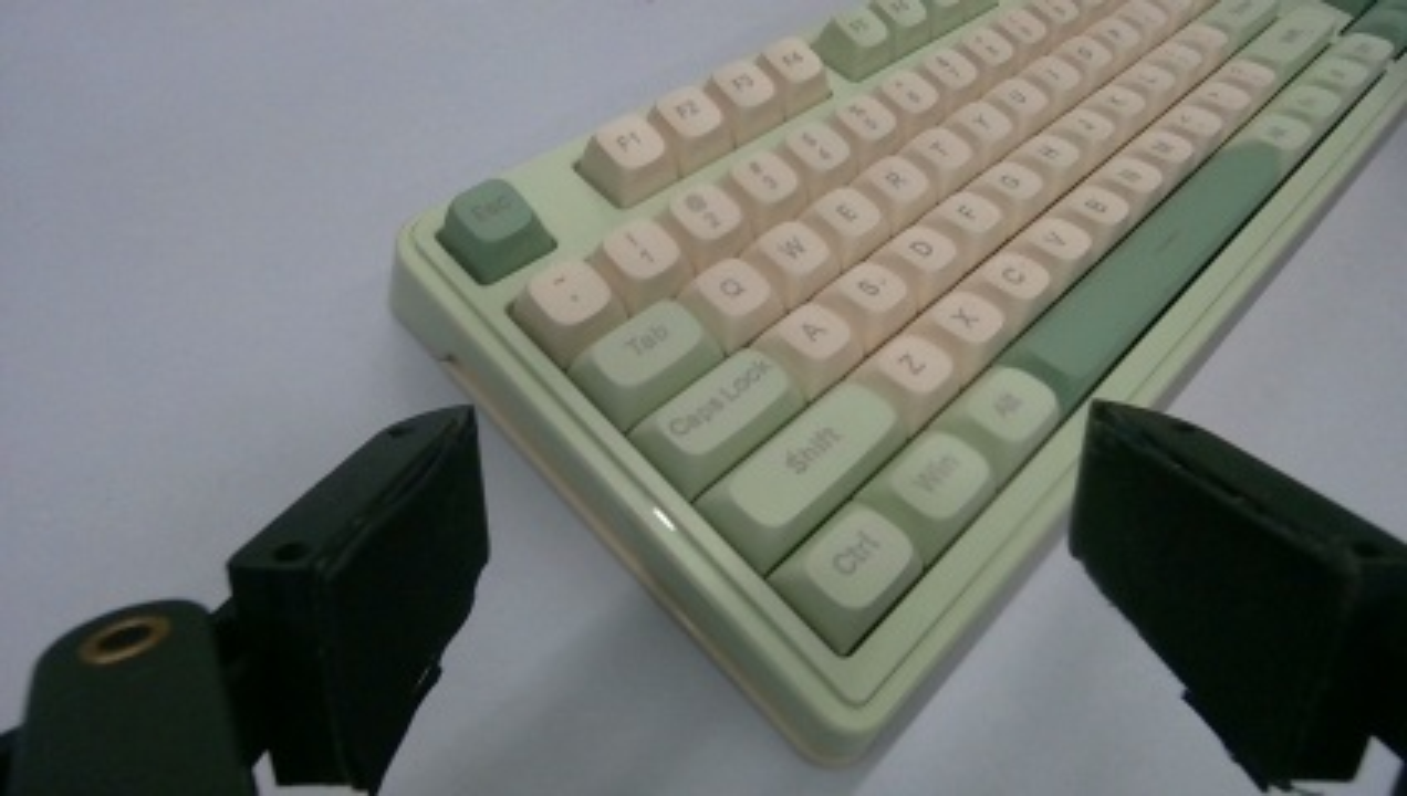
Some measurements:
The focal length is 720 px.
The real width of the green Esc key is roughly 2 centimeters.
